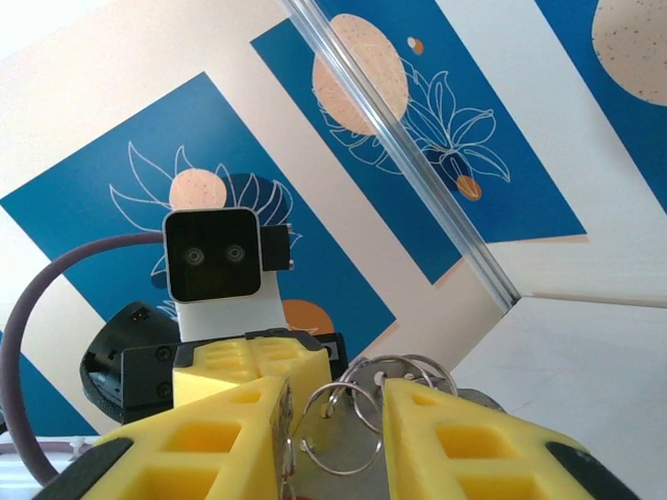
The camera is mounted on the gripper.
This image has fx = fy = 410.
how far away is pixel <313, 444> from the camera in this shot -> Pixel <313, 444> sits about 10.7 cm away.
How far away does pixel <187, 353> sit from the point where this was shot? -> Maybe 14.3 cm.
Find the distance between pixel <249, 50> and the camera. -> Roughly 78.9 cm.
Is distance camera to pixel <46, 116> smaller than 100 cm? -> Yes
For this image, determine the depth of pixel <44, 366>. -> I'd say 66.7 cm.
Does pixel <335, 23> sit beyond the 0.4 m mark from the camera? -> Yes
